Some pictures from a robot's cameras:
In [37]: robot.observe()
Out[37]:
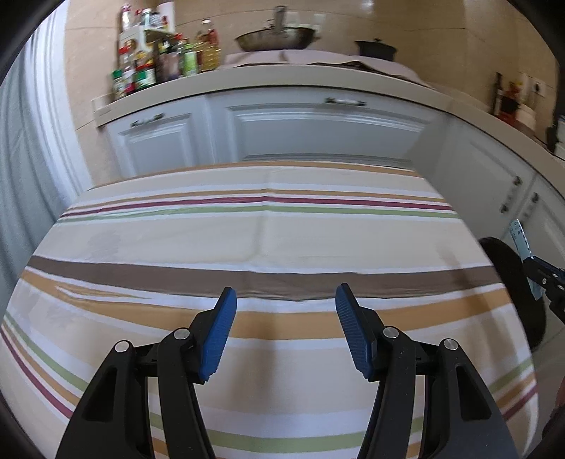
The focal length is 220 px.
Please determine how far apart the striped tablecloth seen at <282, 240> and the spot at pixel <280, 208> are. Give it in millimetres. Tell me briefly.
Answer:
Roughly 57 millimetres.
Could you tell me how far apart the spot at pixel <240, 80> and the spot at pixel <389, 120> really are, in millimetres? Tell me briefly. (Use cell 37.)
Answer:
That's roughly 467 millimetres.
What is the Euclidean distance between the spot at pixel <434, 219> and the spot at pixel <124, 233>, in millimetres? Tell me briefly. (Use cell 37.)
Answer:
It comes to 431 millimetres.
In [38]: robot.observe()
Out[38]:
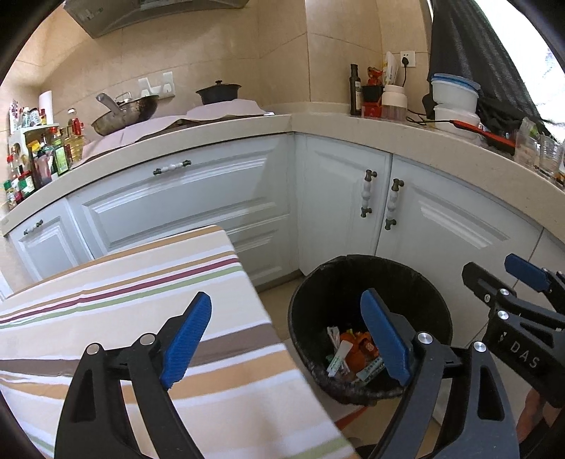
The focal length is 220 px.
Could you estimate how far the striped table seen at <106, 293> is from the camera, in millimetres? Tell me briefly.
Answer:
About 247 millimetres from the camera.
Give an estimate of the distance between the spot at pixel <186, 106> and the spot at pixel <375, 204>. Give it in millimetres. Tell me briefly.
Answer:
It's about 1045 millimetres.
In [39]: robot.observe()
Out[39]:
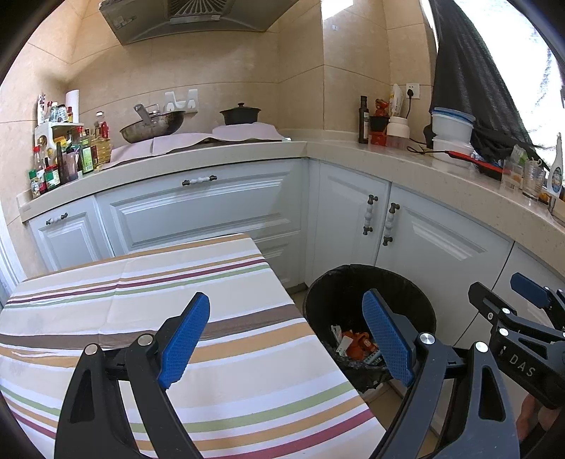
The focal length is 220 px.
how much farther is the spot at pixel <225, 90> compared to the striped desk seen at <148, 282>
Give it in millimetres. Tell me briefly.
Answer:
My estimate is 677 millimetres.
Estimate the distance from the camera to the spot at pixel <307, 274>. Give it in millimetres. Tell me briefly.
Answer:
Depth: 1067 millimetres.
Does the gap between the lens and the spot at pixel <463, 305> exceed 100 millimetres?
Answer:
Yes
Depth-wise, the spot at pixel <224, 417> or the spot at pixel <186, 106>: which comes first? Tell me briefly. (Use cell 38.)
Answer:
The closer one is the spot at pixel <224, 417>.
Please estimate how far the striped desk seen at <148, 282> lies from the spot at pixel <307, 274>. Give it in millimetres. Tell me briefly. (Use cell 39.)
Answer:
It's about 825 millimetres.
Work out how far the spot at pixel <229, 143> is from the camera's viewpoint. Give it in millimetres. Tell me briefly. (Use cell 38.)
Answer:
The spot at pixel <229, 143> sits about 614 millimetres away.
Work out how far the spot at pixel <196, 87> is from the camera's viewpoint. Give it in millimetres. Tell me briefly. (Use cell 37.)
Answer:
Approximately 456 millimetres.
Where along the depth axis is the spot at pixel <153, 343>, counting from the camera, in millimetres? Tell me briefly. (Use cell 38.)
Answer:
It's 65 millimetres away.
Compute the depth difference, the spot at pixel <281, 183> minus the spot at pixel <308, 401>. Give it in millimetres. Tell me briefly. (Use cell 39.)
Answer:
It's 645 millimetres deeper.
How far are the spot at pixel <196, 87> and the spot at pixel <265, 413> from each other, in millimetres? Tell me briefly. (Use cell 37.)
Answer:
Estimated: 676 millimetres.
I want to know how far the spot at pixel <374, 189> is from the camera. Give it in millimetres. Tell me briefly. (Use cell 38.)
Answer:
It's about 469 millimetres away.
